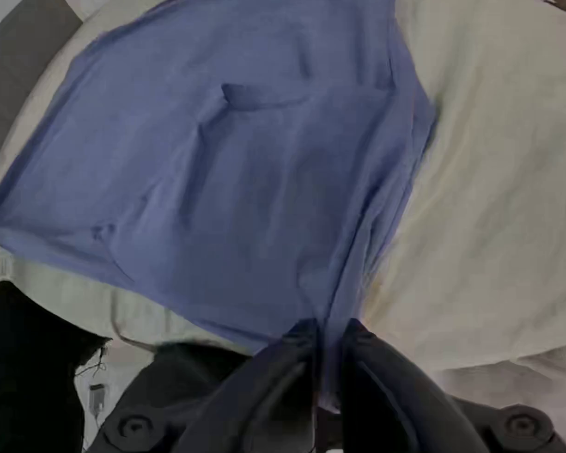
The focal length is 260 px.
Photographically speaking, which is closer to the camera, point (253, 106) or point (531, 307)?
point (531, 307)

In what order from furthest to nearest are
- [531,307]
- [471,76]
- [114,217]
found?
[114,217] > [471,76] > [531,307]

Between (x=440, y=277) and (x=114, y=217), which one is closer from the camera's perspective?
(x=440, y=277)

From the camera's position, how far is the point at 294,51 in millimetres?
180

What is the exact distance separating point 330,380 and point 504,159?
175 millimetres

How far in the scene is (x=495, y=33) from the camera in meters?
0.157

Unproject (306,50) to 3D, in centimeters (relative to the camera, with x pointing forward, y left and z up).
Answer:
(17.7, -1.4, 13.9)

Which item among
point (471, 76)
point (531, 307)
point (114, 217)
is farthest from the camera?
point (114, 217)

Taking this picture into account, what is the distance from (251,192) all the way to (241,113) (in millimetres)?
65

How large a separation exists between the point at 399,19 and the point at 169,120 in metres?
0.239

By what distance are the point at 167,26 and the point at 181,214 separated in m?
0.219

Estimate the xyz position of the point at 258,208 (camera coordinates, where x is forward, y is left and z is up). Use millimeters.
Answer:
(170, 16, 11)

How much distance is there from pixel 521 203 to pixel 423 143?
8.1 cm

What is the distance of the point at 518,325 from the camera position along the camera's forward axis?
111 mm

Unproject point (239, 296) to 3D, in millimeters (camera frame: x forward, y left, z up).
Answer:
(164, 28, -44)

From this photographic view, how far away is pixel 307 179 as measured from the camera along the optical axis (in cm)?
16.3

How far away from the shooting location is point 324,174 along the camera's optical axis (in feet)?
0.525

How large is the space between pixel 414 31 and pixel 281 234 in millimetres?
222

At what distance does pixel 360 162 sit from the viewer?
151 millimetres

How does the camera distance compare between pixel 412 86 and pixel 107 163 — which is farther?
pixel 107 163

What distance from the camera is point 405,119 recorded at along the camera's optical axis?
148mm

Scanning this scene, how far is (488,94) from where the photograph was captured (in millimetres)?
144

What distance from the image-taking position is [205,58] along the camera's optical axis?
0.655ft
